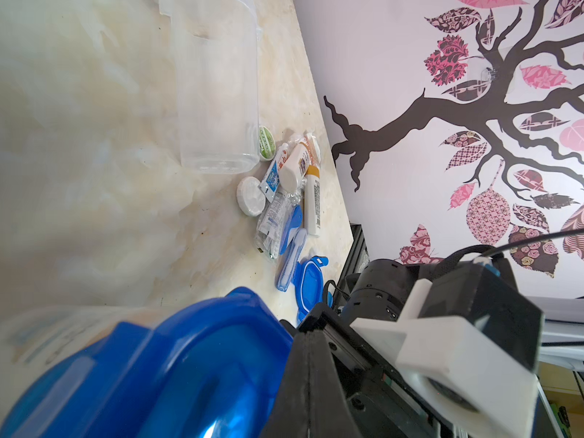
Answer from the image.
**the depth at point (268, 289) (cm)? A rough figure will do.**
I'd estimate 33 cm.

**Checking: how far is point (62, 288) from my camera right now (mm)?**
About 157 mm from the camera.

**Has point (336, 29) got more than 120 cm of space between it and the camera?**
no

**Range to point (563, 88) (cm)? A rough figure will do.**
It's roughly 44 cm from the lens.

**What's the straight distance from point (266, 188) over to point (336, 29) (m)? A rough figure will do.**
About 0.47 m.

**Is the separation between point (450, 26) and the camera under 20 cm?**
no

